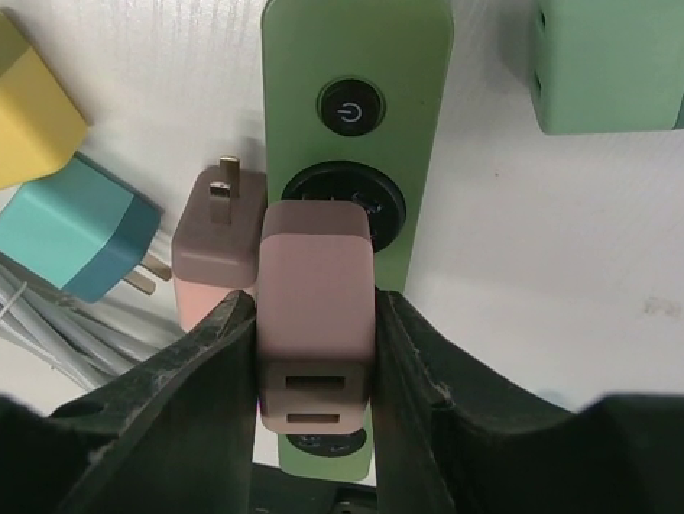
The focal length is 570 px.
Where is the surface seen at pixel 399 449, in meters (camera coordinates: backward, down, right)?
(-0.101, 0.033, 0.010)

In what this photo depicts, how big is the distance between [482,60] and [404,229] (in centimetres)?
5.4

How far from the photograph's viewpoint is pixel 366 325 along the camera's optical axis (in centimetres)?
12.4

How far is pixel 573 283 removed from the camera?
0.224m

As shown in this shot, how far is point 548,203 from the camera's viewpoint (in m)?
0.197

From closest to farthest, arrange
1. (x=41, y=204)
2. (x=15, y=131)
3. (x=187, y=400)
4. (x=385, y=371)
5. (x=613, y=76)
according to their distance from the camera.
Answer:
(x=187, y=400), (x=385, y=371), (x=613, y=76), (x=15, y=131), (x=41, y=204)

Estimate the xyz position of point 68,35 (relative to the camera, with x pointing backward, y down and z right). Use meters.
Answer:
(-0.162, -0.066, -0.082)

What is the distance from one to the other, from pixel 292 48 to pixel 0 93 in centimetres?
8.5

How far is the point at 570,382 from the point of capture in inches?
10.75

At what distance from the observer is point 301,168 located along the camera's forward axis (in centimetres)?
15.8

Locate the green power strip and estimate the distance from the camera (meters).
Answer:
(357, 68), 0.135 meters

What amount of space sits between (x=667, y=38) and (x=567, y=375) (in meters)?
0.179

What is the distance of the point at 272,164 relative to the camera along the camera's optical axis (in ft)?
0.519

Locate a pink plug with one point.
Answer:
(317,291)

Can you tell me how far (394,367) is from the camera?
0.103 meters

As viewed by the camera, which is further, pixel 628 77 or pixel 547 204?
pixel 547 204

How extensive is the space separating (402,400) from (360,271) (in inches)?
1.56

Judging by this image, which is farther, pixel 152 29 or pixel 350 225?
pixel 152 29

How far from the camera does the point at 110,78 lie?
0.172m
